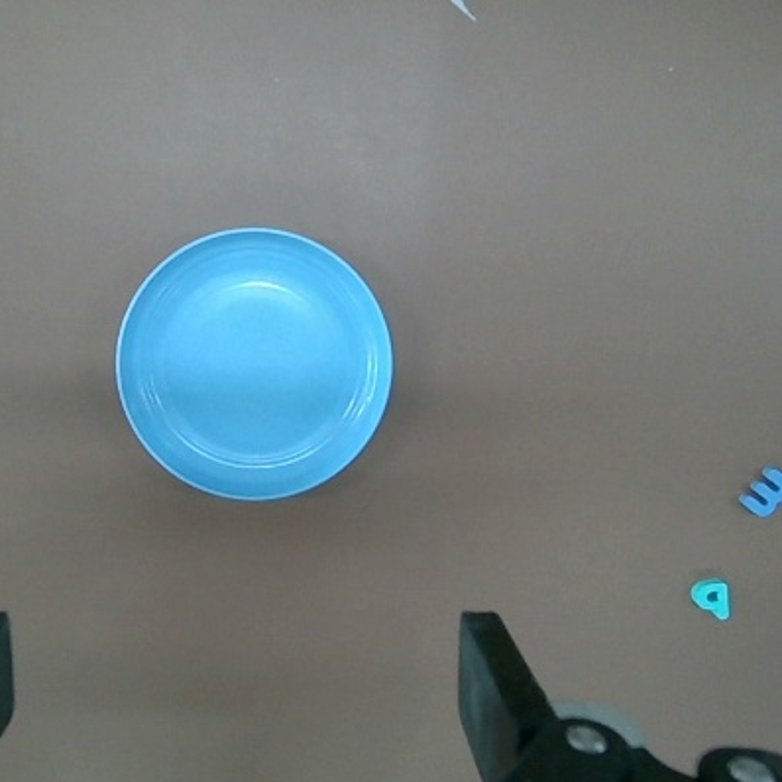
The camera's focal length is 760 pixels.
[request] What is the remaining forward travel for the fingers to reach the blue plate at (254, 362)? [cm] Return JSON.
[reply] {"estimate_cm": 39.9}
[request] If I want the jaws centered on the blue plate at (254, 362) vertically in the wrist view, how far up or down do I go? [cm] Return JSON. Positive means up.
[reply] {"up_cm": 1.1}
